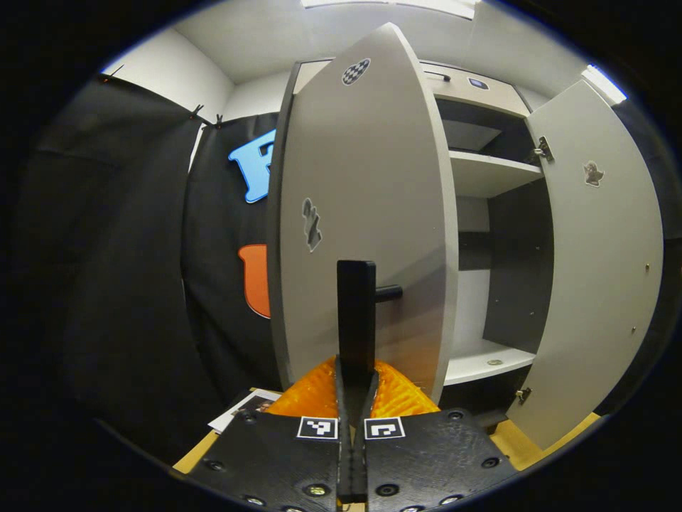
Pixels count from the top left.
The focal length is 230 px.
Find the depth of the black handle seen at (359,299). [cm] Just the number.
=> 11.7
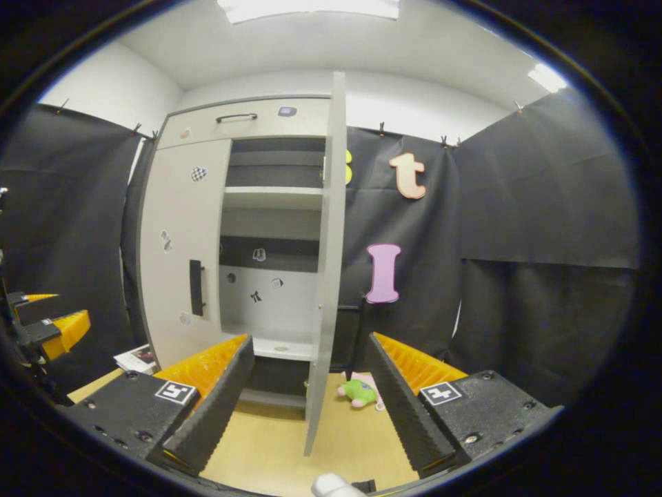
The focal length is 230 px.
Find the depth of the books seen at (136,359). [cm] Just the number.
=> 47.8
